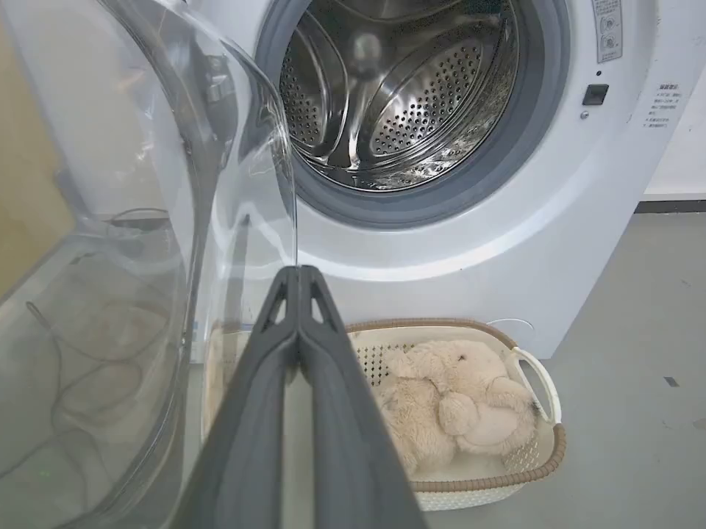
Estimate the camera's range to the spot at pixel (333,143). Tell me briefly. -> Looks like 0.81 metres.
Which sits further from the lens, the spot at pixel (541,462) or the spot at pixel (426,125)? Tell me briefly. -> Farther: the spot at pixel (426,125)
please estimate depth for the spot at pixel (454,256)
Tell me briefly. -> The spot at pixel (454,256) sits about 0.54 metres away.
